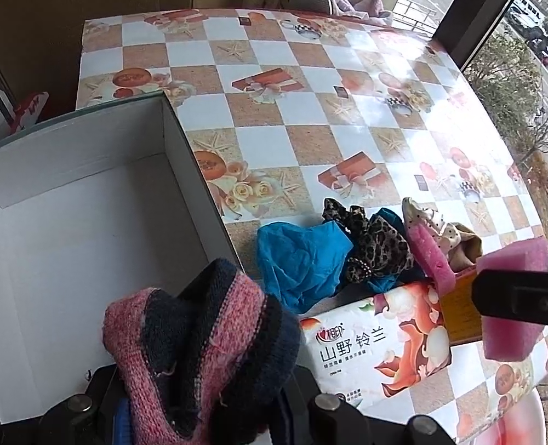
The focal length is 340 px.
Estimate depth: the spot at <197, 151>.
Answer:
The spot at <197, 151> has a depth from the camera of 37.7 centimetres.
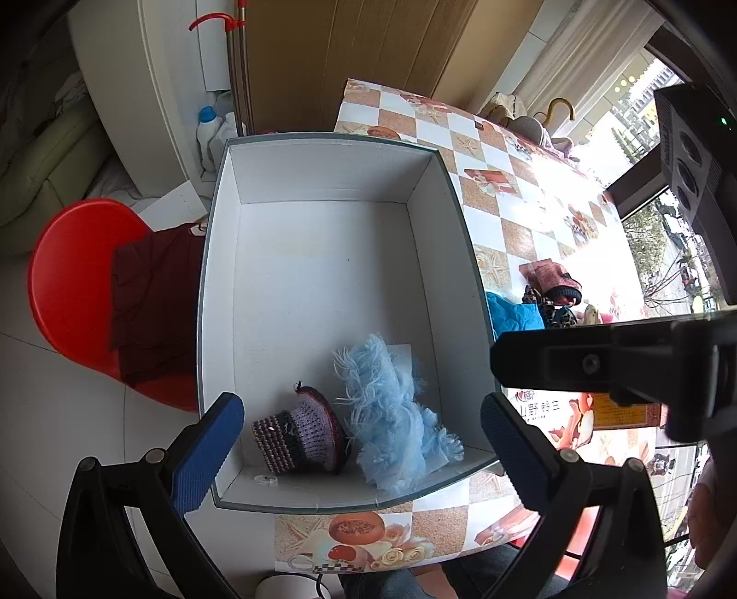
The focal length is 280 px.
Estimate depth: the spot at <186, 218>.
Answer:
The spot at <186, 218> has a depth from the camera of 64.7 centimetres.
